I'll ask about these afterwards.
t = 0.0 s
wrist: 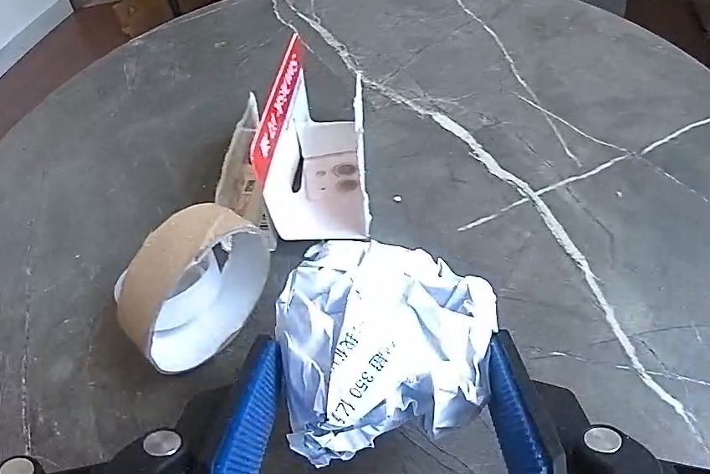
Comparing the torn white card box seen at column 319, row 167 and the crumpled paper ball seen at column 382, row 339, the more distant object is the torn white card box.
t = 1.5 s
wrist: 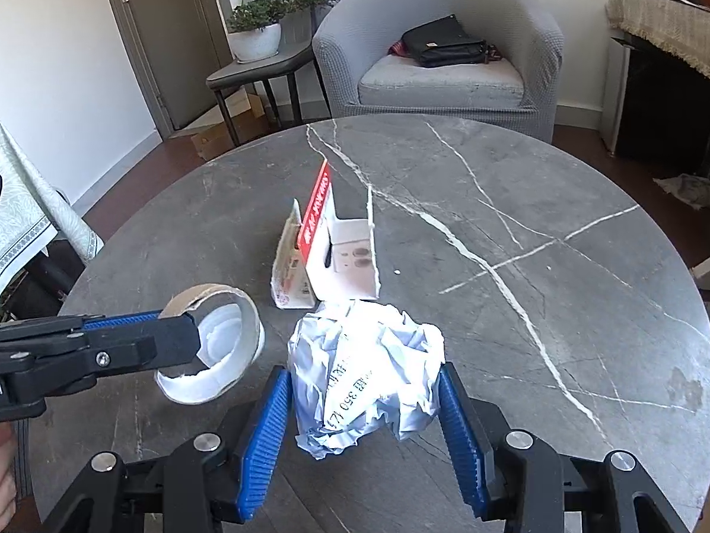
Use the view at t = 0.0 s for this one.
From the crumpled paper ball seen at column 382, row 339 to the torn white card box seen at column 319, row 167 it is 12.1 cm.
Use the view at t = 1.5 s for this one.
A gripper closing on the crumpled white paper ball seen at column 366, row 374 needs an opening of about 4.6 cm.
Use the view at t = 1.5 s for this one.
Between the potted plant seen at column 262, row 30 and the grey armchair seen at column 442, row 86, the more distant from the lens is the potted plant.
